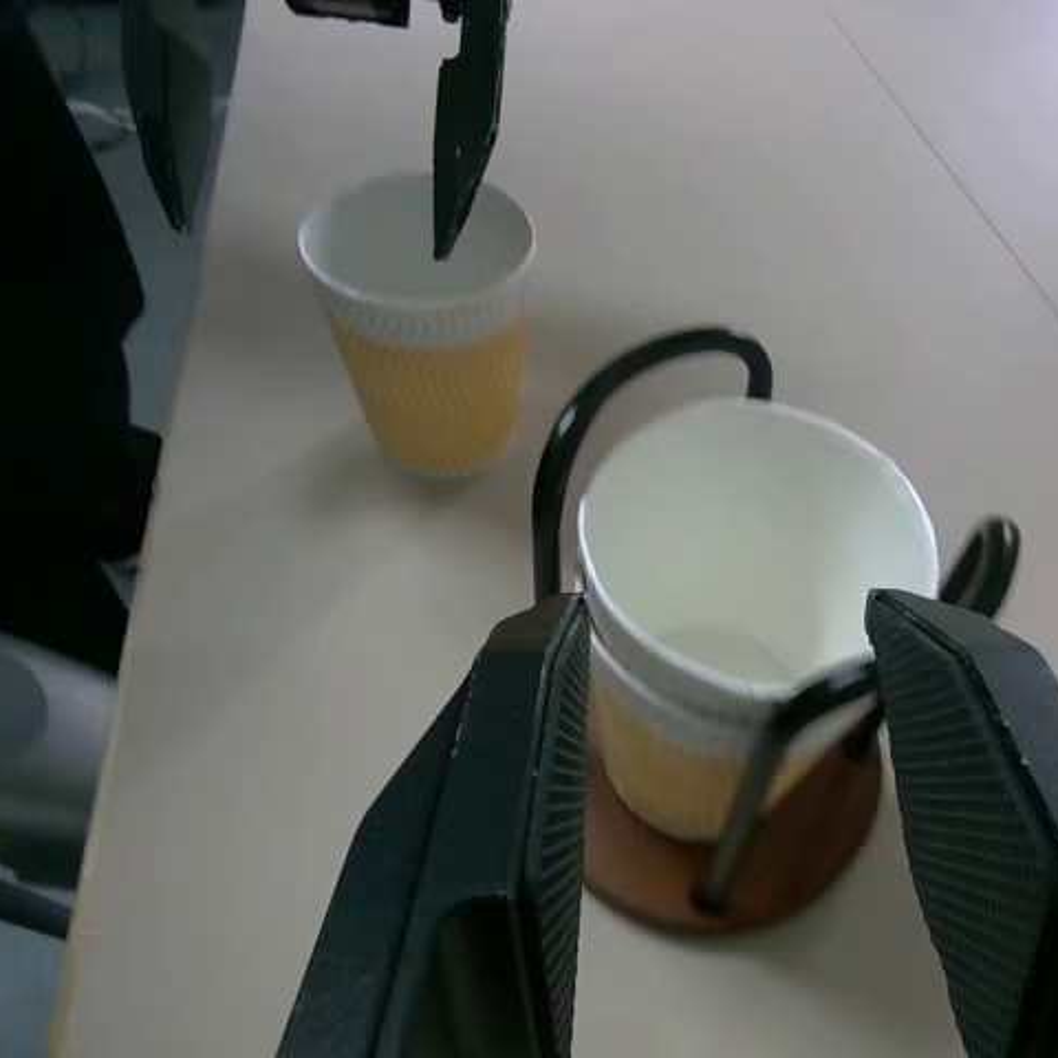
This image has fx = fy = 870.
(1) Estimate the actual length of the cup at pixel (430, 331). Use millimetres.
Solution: Around 99 millimetres long.
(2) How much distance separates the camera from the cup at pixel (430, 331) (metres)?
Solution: The depth is 0.256 metres.
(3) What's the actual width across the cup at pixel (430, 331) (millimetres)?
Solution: It measures about 61 millimetres.
